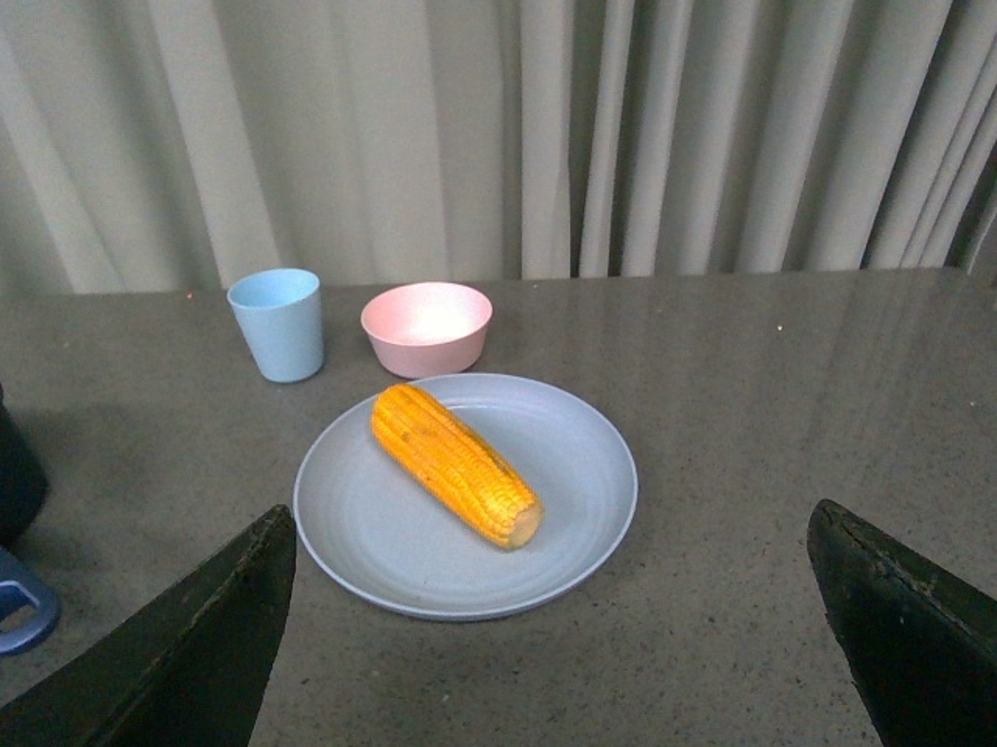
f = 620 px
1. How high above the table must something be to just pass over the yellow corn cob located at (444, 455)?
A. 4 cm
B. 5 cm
B.
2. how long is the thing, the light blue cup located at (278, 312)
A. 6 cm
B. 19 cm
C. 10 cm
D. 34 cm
C.
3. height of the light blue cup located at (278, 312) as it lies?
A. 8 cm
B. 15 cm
A.
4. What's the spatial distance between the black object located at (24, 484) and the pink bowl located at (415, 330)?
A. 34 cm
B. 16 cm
A.
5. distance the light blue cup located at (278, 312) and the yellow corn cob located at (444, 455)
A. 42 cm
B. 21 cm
B.
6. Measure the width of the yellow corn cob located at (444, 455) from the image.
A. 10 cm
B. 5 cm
B.
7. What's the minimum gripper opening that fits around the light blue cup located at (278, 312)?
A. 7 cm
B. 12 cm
A.
